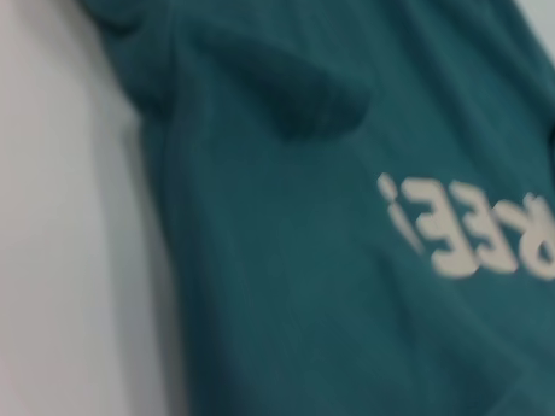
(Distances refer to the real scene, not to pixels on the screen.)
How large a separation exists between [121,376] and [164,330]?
2.2 centimetres

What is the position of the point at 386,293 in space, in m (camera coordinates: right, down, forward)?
(0.043, 0.034, 0.289)

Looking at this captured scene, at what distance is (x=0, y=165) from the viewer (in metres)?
0.229

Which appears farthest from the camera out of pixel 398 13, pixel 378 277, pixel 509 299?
pixel 398 13

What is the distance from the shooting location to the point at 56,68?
10.44 inches

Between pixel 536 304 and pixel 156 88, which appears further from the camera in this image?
pixel 536 304

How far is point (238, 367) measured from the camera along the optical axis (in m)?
0.228

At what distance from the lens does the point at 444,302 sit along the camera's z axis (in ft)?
0.984

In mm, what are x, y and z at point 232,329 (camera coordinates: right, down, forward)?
(-14, 39, 234)

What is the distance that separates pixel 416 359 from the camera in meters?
0.276

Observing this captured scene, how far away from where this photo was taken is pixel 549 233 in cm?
42.4

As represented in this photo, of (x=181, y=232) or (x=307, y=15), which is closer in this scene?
(x=181, y=232)

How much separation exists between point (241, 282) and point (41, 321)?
0.066 m

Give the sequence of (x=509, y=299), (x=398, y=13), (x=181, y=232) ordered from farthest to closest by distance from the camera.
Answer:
(x=398, y=13) > (x=509, y=299) > (x=181, y=232)

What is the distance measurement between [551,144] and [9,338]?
0.405 m

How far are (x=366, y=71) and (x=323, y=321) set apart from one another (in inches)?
7.09

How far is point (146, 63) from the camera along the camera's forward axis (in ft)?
0.871

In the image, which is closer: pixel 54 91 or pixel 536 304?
pixel 54 91

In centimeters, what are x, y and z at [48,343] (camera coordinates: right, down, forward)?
(-6.3, 3.8, 20.8)

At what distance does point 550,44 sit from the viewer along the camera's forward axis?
64.3cm

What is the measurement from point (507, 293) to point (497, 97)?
0.175m

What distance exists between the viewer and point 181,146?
257 mm

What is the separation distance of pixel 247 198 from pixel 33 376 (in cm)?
10.7
